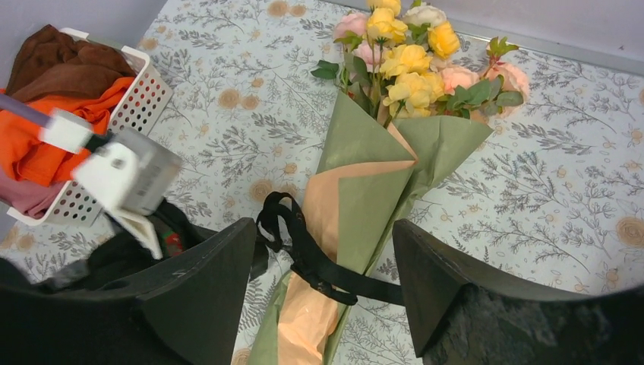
[request] Left or right of the claw is the bouquet at pixel (405,132)?
[reply] right
[request] The black ribbon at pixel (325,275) within 6 in of the fingers' ends?
[reply] nope
[request] Robot, how far forward along the tool axis is the bouquet at pixel (405,132) from your fingertips in inches? Roughly is fine. Number only.
[reply] 10
